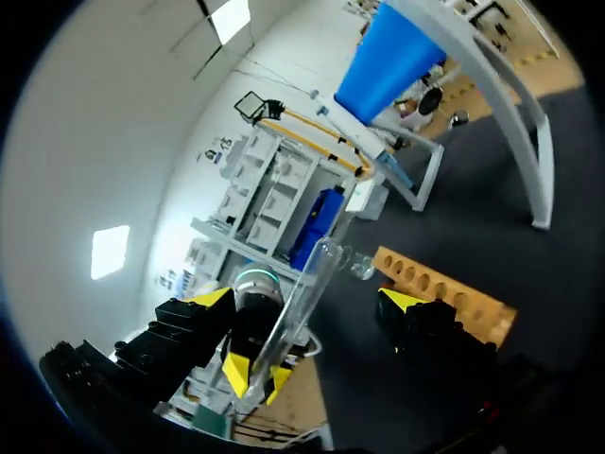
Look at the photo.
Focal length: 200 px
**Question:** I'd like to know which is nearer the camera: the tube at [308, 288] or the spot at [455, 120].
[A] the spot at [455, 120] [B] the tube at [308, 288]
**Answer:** [B]

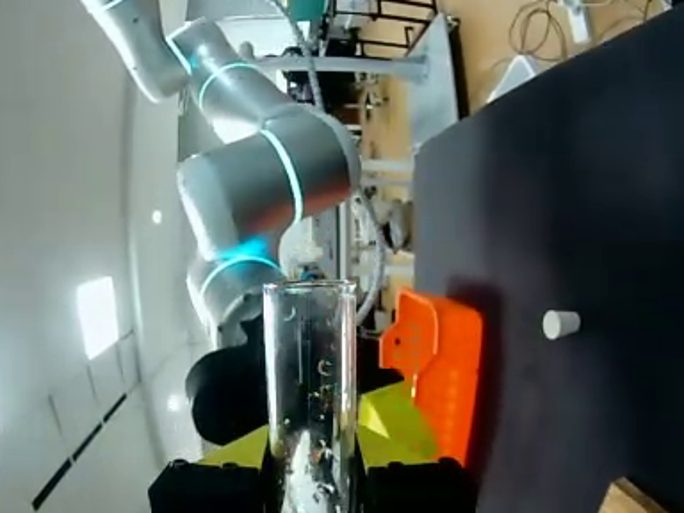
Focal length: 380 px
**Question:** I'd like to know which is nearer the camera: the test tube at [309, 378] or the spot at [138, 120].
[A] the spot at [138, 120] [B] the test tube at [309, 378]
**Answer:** [B]

